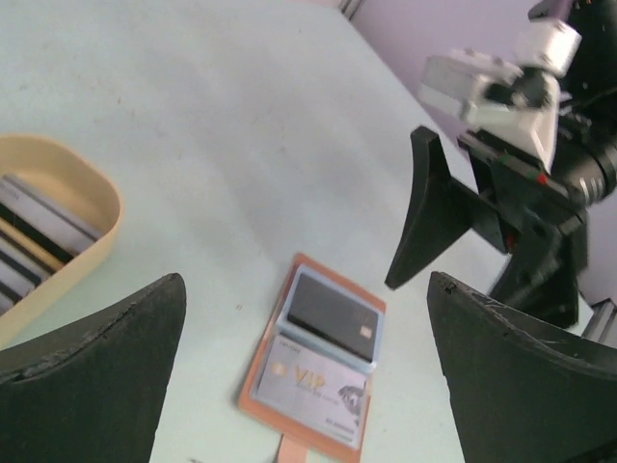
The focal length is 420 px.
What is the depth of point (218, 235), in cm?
36.7
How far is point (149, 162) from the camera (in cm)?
37.4
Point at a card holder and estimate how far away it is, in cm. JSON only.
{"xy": [23, 158], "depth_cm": 29.1}
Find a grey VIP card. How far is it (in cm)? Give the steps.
Pixel: (309, 386)
Opposite edges: (264, 366), (362, 413)
Apparent size = √((362 - 264)² + (413 - 366)²) = 109 px
Physical size ≈ 8.8 cm
Distance = focal length × physical size / apparent size = 420 × 8.8 / 109 = 33.9 cm
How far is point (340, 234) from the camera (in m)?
0.446
